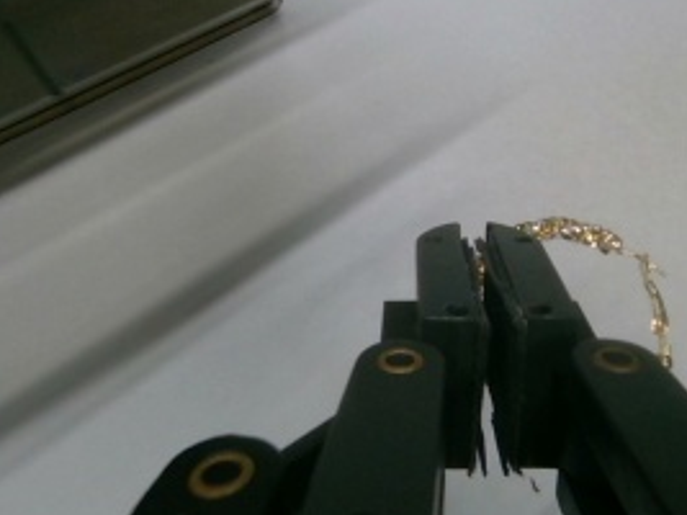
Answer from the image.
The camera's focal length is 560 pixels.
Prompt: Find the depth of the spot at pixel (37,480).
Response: ~147 mm

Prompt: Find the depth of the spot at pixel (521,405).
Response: ~77 mm

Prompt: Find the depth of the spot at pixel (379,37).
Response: ~206 mm

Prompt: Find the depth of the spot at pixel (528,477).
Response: ~139 mm

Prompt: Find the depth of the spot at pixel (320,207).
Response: ~176 mm

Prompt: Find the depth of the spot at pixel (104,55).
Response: ~105 mm

